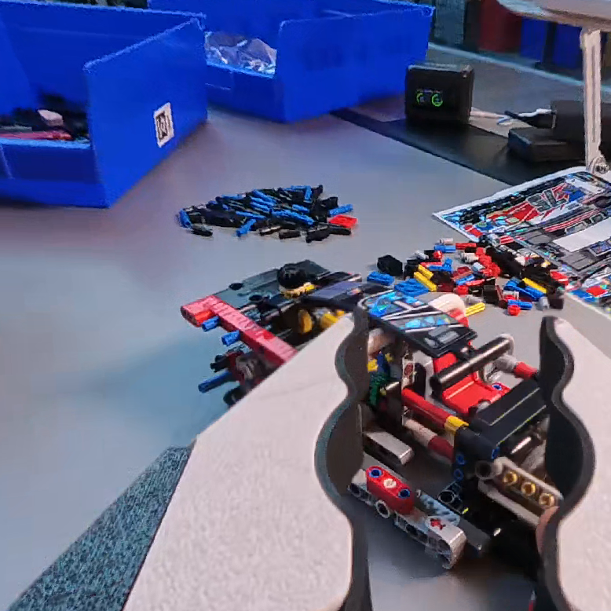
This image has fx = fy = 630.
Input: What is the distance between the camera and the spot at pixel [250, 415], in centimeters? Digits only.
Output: 10.5
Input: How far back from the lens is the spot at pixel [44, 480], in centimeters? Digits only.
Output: 28.9
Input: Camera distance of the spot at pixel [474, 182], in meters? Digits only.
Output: 0.591
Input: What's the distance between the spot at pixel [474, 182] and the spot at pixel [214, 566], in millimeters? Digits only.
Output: 562
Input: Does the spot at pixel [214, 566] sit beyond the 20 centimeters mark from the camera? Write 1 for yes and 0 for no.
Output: 0
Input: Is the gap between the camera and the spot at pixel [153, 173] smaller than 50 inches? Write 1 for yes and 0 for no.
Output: 1
